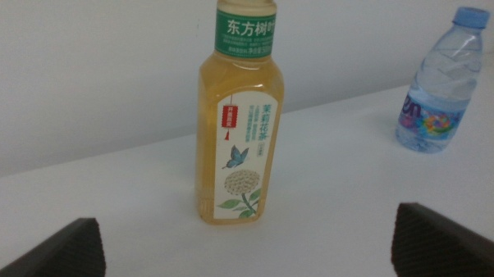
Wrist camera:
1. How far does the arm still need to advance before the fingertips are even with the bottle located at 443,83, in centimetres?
About 31.2 centimetres along the axis.
